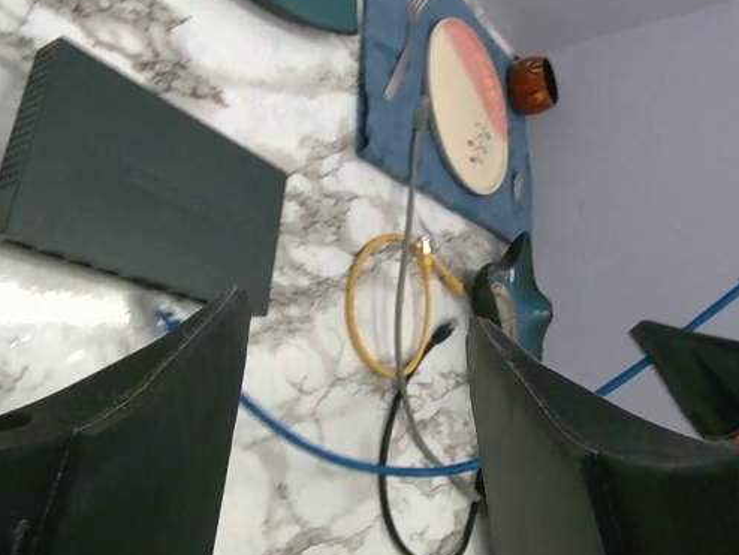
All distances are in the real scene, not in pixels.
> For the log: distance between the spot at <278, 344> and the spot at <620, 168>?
My estimate is 60.7 cm.
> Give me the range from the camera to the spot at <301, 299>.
43.4 cm from the camera.
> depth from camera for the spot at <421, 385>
Somewhere near 56.6 cm.
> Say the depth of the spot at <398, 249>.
Around 55.4 cm.
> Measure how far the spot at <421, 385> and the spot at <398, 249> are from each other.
They're about 13.3 cm apart.
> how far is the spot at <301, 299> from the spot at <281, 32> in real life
Looks like 20.4 cm.
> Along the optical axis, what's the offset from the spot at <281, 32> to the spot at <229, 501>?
Something like -7.7 cm.
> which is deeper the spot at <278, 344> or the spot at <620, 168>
I think the spot at <620, 168>.
